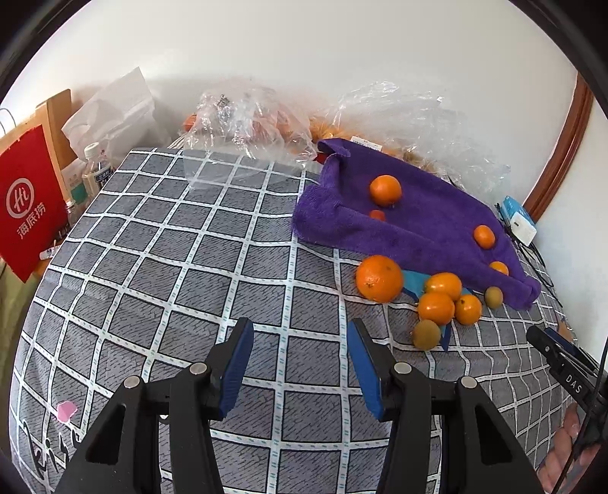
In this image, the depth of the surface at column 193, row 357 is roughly thirteen centimetres.
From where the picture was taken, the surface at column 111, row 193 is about twenty-one centimetres away.
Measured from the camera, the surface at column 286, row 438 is eleven centimetres away.
